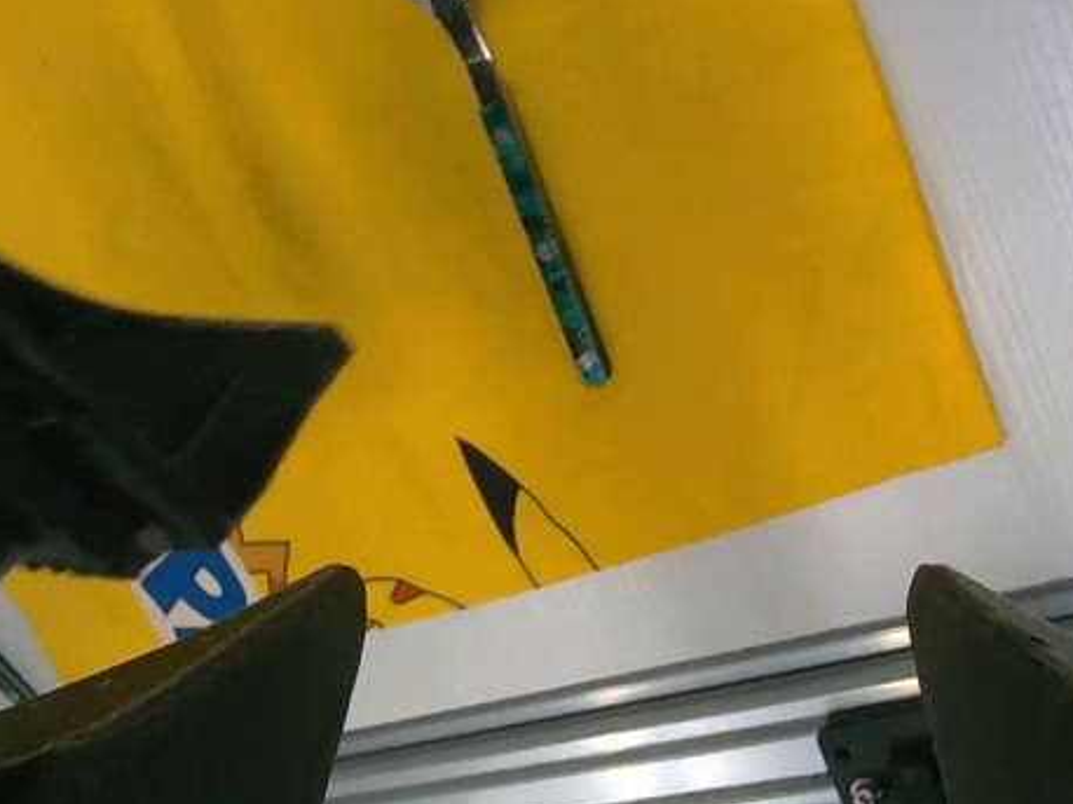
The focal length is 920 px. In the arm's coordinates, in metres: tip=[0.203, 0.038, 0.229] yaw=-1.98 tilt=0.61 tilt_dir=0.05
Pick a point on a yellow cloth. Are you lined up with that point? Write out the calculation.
Yellow cloth: at (190, 106)
Where the gripper would land if lowered vertically: (810, 322)
Offset right in the picture: about -0.267 m
Offset up in the picture: about 0.076 m
Picture right, in the arm's axes = (cos(yaw), sin(yaw)) = (cos(-1.98), sin(-1.98)) = (-0.398, -0.917)
Picture up, in the arm's axes = (-sin(yaw), cos(yaw)) = (0.917, -0.398)
Move = offset right * picture right + offset up * picture up = -0.267 * (-0.398, -0.917) + 0.076 * (0.917, -0.398) = (0.176, 0.215) m
New position = tip + move = (0.203, 0.038) + (0.176, 0.215) = (0.379, 0.253) m
Distance to move = sqrt(0.176^2 + 0.215^2) = 0.278 m
Lined up (within 0.02 m)? 0.278 >= 0.02, so no
